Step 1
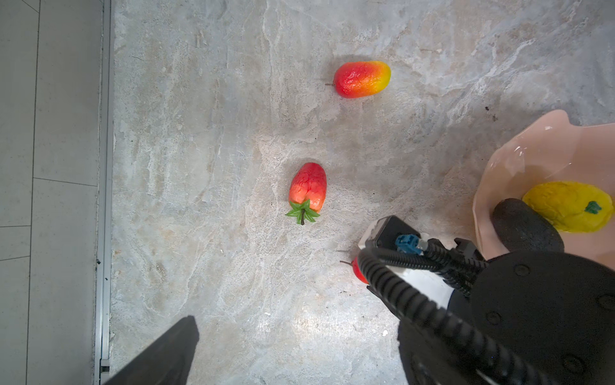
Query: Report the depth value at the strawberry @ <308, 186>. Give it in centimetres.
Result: 28.9
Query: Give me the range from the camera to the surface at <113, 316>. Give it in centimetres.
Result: 31.9
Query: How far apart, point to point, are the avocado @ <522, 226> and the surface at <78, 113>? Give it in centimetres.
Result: 65.4
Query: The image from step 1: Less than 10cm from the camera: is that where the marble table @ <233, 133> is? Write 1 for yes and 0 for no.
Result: 0
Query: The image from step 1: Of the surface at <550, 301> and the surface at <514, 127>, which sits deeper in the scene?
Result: surface at <514, 127>
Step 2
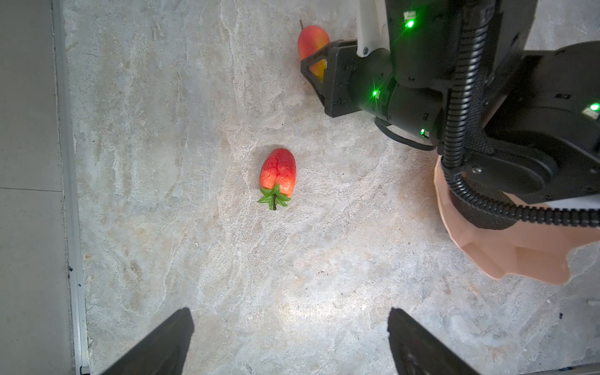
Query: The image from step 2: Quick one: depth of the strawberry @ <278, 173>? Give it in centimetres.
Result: 27.3
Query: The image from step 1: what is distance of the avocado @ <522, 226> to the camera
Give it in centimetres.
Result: 28.9
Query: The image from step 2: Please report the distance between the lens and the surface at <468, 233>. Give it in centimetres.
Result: 31.4
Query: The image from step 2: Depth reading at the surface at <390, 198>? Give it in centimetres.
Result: 32.8
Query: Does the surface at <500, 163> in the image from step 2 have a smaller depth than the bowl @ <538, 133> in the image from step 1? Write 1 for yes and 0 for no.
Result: 1
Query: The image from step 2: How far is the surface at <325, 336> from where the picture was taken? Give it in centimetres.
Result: 31.7
